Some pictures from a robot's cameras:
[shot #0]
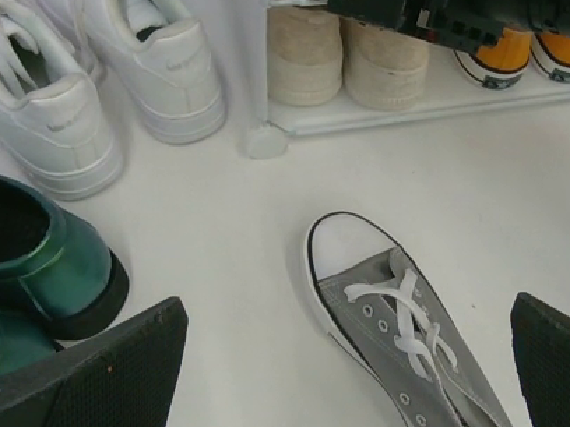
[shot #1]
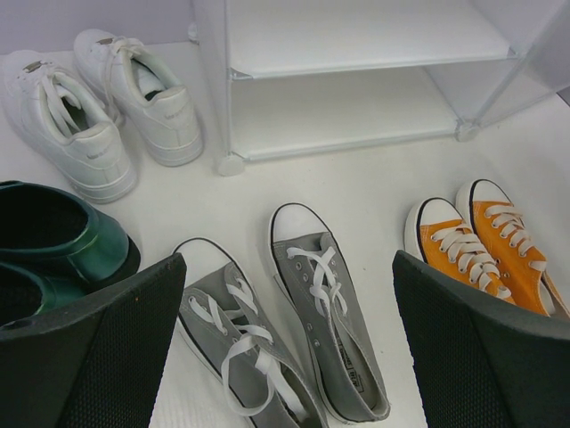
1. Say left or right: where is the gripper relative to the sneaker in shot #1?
Right.
